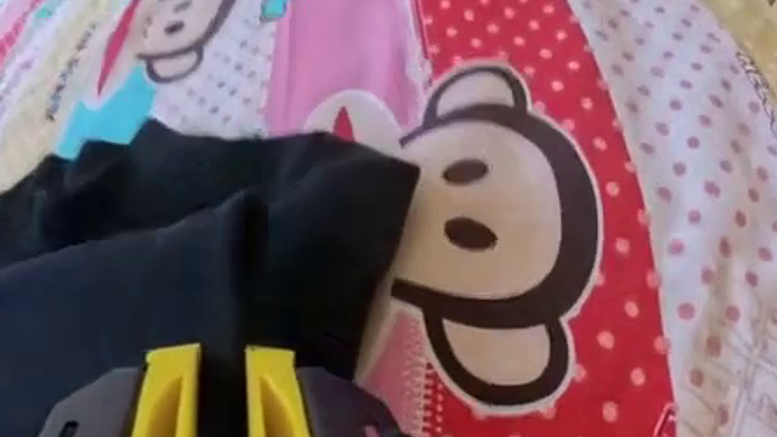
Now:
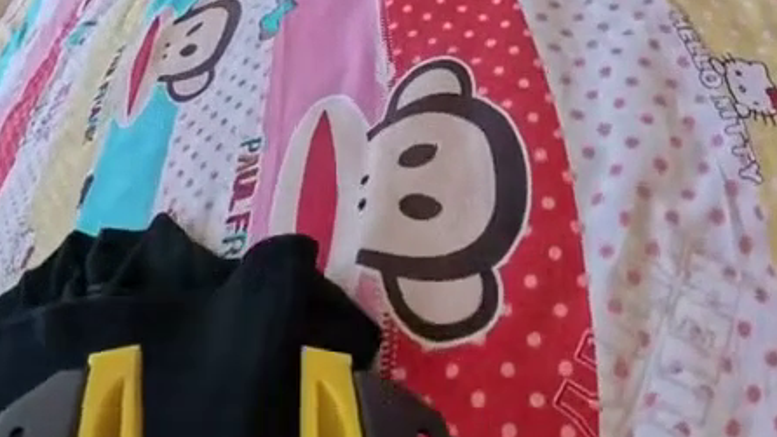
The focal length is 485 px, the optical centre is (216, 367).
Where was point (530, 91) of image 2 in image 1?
[595, 114]
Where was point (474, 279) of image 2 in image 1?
[539, 331]
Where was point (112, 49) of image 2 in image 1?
[84, 24]
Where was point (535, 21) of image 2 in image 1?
[595, 38]
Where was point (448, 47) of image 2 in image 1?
[496, 52]
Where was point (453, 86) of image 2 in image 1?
[505, 96]
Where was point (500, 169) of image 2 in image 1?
[566, 200]
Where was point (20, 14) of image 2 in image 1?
out of view
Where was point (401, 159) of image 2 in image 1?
[444, 174]
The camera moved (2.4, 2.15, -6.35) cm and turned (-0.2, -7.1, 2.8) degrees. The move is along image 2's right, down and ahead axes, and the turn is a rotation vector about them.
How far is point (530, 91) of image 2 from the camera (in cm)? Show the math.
In image 1: (595, 114)
Lens distortion: too large to triangulate
Depth ≈ 22.2 cm
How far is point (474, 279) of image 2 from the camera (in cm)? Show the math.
In image 1: (539, 331)
Lens distortion: too large to triangulate
Depth ≈ 21.9 cm
